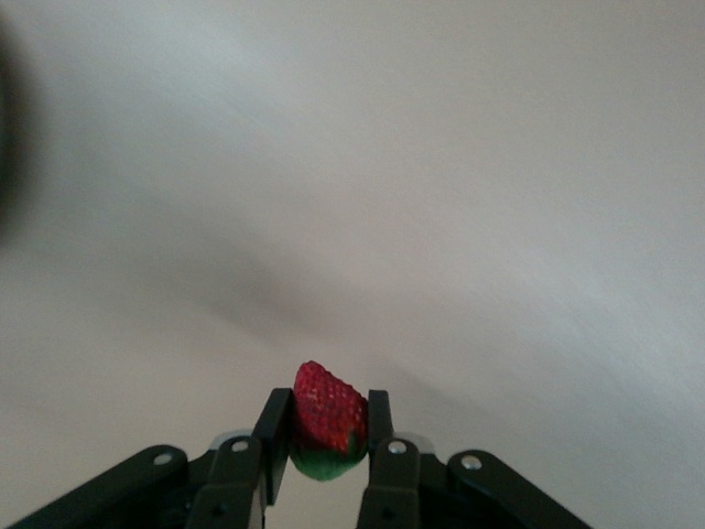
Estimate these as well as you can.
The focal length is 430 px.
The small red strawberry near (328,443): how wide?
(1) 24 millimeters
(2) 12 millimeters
(1) 24 millimeters
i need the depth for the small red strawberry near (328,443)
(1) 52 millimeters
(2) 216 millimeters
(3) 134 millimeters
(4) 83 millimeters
(3) 134 millimeters
